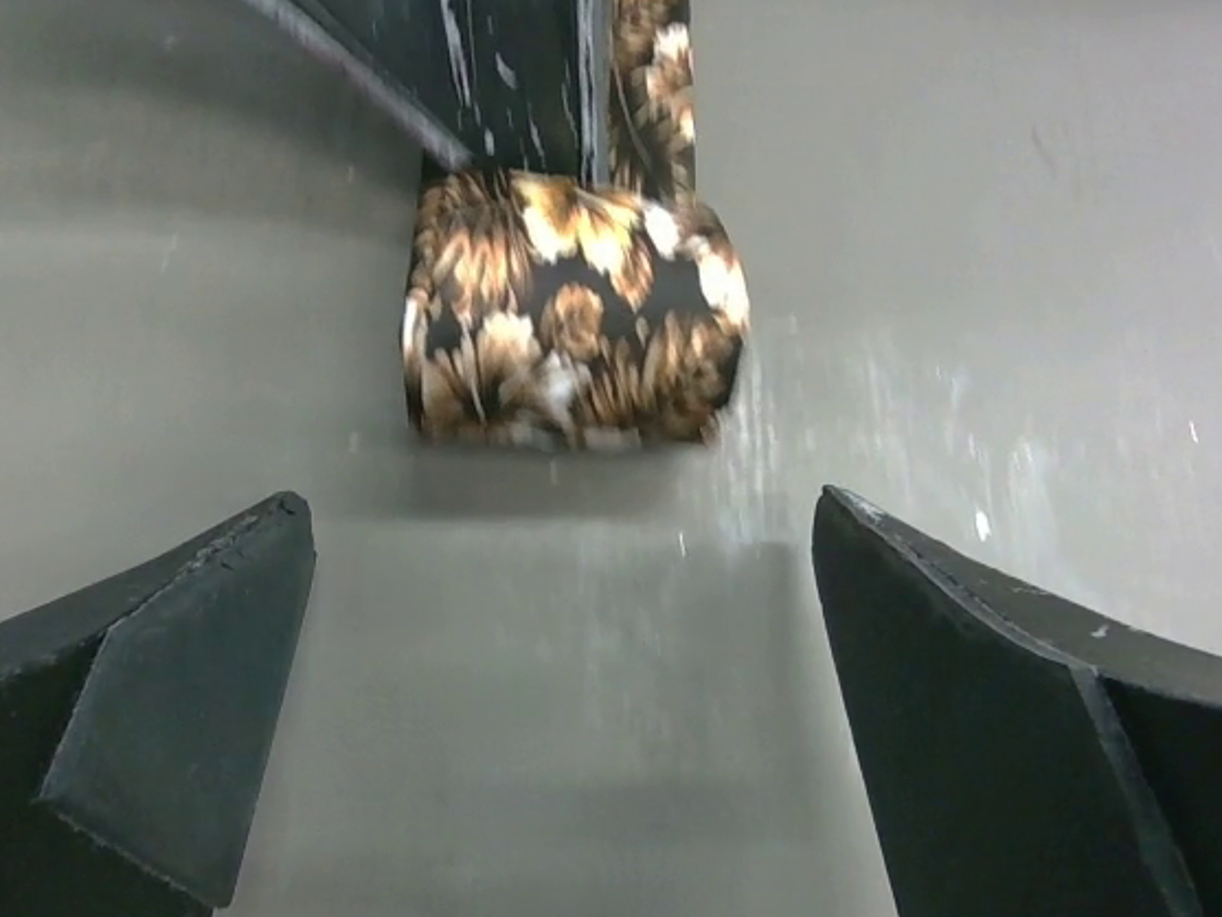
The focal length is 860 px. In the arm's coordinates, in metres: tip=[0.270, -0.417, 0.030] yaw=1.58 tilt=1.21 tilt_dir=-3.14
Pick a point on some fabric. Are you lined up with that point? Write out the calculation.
Fabric: pixel (578, 314)
Spot straight below the gripper: (558, 525)
Error right in the picture ≈ 0.003 m
Error up in the picture ≈ 0.029 m
Picture right, in the arm's axes = (cos(yaw), sin(yaw)) = (cos(1.58), sin(1.58)) = (-0.009, 1.000)
Picture up, in the arm's axes = (-sin(yaw), cos(yaw)) = (-1.000, -0.009)
Move = error right * picture right + error up * picture up = 0.003 * (-0.009, 1.000) + 0.029 * (-1.000, -0.009) = (-0.029, 0.003) m
Target = tip + move = (0.270, -0.417) + (-0.029, 0.003) = (0.241, -0.414) m
Distance to move = sqrt((-0.029)^2 + 0.003^2) = 0.029 m
Lined up (within 0.02 m)? 0.029 >= 0.02, so no
